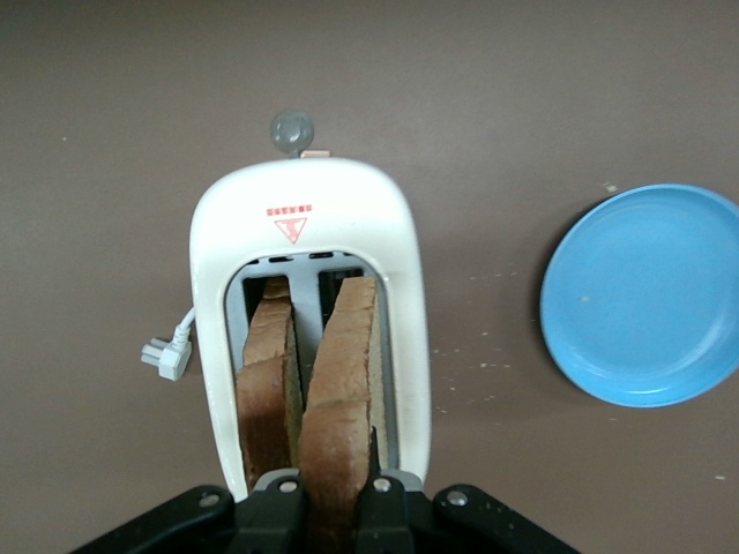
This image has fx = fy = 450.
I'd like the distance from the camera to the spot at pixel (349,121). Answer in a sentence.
It's about 38.2 cm away.
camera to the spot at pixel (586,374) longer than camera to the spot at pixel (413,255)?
yes
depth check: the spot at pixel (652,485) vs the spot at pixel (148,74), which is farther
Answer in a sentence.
It's the spot at pixel (652,485).
